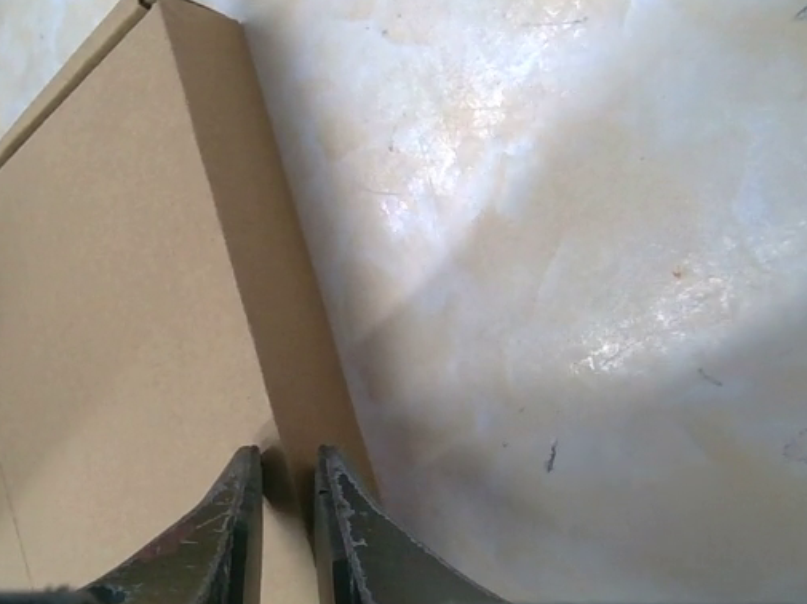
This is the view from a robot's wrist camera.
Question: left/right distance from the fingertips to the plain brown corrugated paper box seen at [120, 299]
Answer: Laterally, the plain brown corrugated paper box seen at [120, 299] lies away from the gripper tips by 4.5 centimetres to the left.

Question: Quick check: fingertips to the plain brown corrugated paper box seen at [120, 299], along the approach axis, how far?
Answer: In the gripper's forward direction, the gap from the tips to the plain brown corrugated paper box seen at [120, 299] measures 4.7 centimetres.

